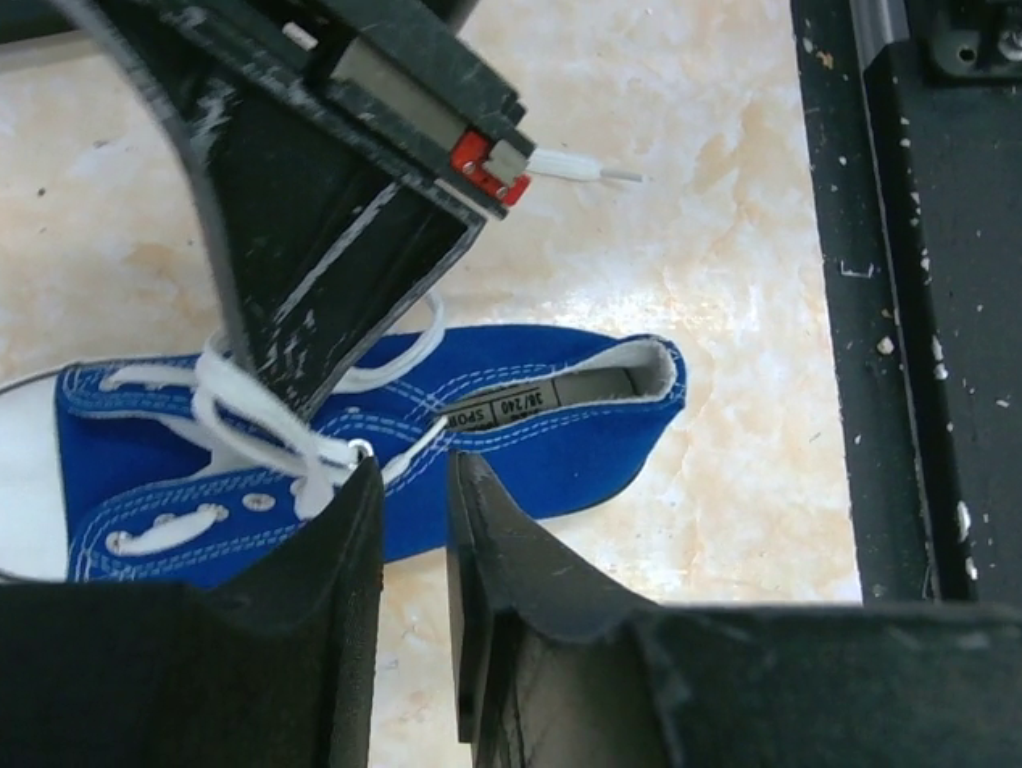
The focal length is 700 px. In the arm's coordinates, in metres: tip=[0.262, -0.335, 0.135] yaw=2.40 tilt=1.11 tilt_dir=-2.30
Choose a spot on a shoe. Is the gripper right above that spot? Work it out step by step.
Shoe: at (132, 468)
Where the gripper would land: (429, 497)
Gap right in the picture: about -0.094 m
Gap up in the picture: about 0.010 m
Picture right, in the arm's axes = (cos(yaw), sin(yaw)) = (cos(2.40), sin(2.40)) = (-0.737, 0.675)
Picture up, in the arm's axes = (-sin(yaw), cos(yaw)) = (-0.675, -0.737)
Move = gap right * picture right + gap up * picture up = -0.094 * (-0.737, 0.675) + 0.010 * (-0.675, -0.737) = (0.063, -0.071) m
Goal = tip + move = (0.262, -0.335) + (0.063, -0.071) = (0.325, -0.406) m
Length of the move = sqrt(0.063^2 + (-0.071)^2) = 0.095 m
Lined up (within 0.02 m)? 0.095 >= 0.02, so no
